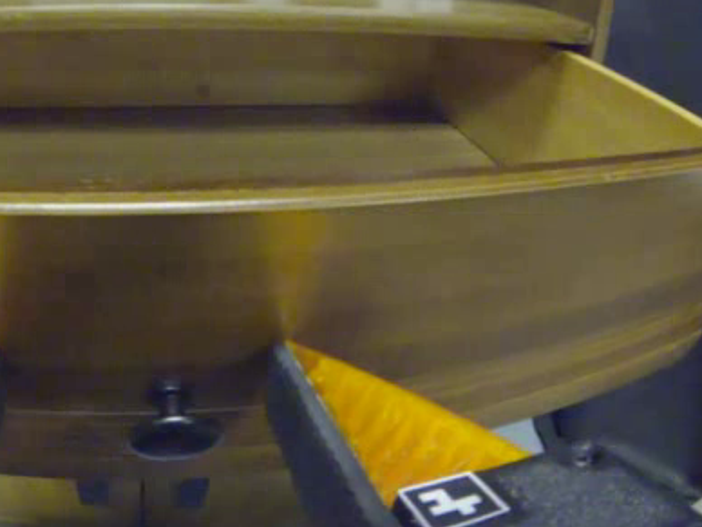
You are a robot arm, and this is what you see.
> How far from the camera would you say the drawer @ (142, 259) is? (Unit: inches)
4.8 in
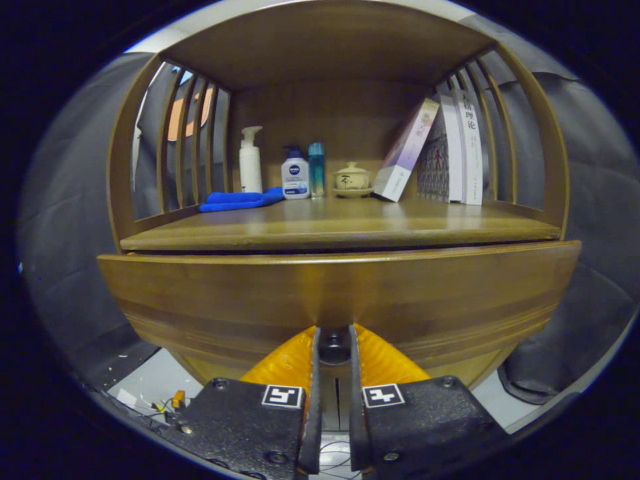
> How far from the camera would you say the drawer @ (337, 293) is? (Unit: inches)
5.4 in
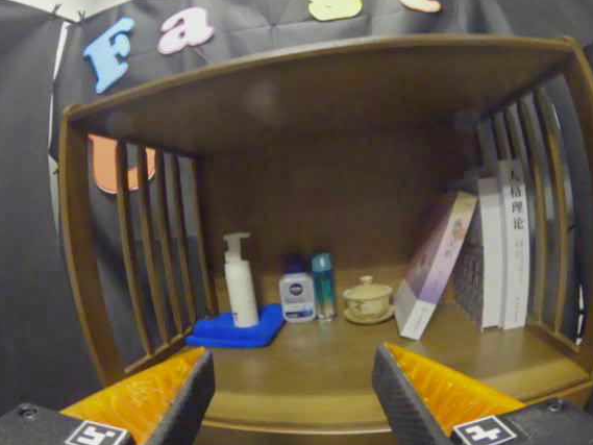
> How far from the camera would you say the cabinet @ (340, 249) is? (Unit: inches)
22.9 in
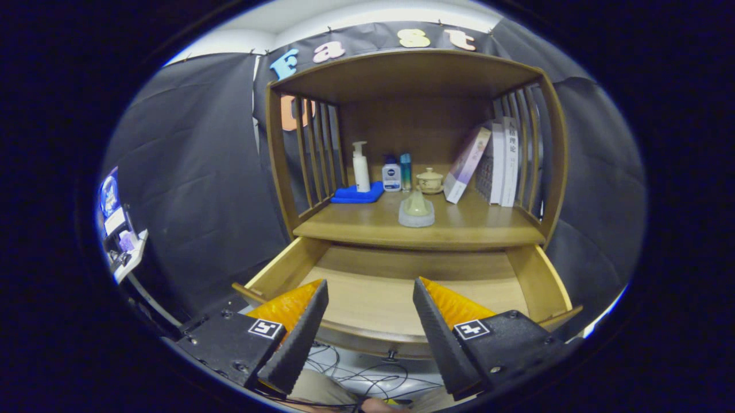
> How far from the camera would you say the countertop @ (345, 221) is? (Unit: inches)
15.8 in
